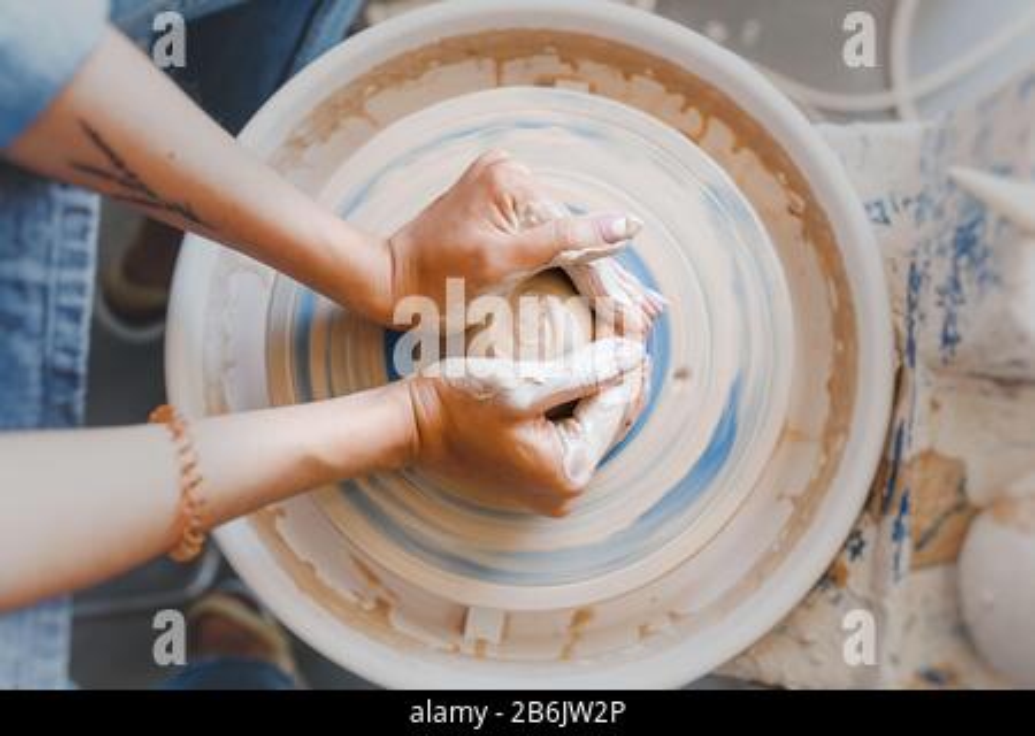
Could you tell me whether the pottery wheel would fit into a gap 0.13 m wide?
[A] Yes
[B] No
[B] No
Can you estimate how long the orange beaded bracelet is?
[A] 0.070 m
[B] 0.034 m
[A] 0.070 m
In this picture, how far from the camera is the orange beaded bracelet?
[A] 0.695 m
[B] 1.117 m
[A] 0.695 m
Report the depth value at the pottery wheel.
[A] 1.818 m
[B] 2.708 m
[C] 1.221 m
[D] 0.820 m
[D] 0.820 m
